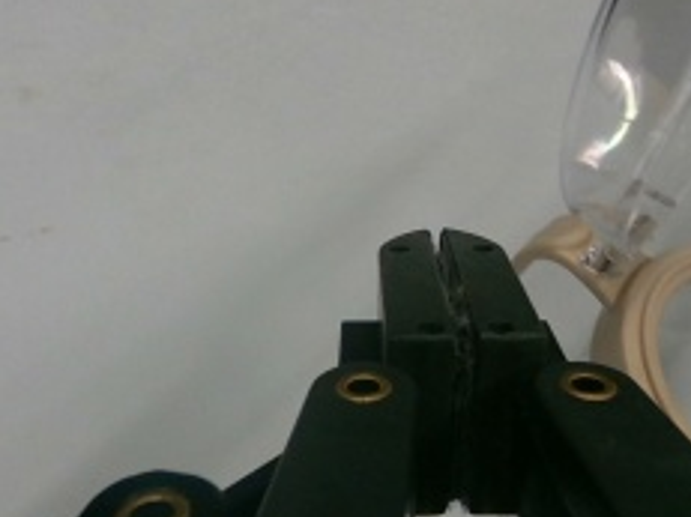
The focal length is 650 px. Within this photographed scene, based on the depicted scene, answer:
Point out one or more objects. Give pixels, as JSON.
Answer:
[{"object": "lid", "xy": [668, 73]}]

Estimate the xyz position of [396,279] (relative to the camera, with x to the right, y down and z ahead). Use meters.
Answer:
(0.008, 0.003, 0.101)

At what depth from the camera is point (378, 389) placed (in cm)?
7.8

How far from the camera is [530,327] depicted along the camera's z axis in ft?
0.279

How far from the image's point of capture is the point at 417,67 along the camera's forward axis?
339 millimetres

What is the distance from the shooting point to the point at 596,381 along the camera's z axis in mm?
76

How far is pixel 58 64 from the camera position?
0.963 ft

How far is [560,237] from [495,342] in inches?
3.77

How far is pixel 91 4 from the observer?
0.321 meters

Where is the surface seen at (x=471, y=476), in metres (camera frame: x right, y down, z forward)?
(0.017, 0.030, 0.085)

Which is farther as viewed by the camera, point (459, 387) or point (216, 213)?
point (216, 213)

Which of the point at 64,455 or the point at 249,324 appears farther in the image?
the point at 249,324

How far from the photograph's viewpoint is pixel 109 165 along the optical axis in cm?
26.7

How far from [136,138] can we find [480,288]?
0.216 m

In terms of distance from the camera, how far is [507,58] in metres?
0.360

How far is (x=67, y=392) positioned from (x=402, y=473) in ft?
0.582

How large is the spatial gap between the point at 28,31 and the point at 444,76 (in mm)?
195

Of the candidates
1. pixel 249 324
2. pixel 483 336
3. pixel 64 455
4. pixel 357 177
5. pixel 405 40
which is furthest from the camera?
pixel 405 40
